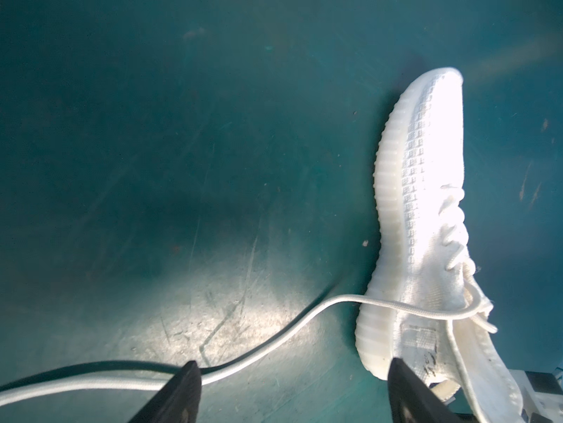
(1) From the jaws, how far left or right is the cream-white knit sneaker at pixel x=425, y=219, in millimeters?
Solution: Estimate: 96mm right.
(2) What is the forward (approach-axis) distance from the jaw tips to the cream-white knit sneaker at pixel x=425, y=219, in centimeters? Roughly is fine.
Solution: About 9cm, forward only.
